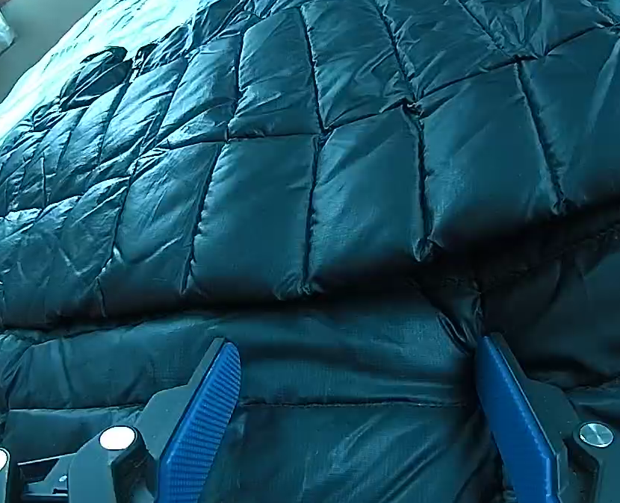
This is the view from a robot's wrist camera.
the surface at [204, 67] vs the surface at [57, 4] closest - the surface at [204, 67]
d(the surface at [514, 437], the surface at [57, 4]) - 213.6 centimeters
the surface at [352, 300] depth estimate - 12.4 centimeters
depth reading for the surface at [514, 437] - 7.8 centimeters
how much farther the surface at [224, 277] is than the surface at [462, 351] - 3.0 centimeters
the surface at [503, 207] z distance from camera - 10.5 centimeters
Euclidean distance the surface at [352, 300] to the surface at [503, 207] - 4.7 centimeters
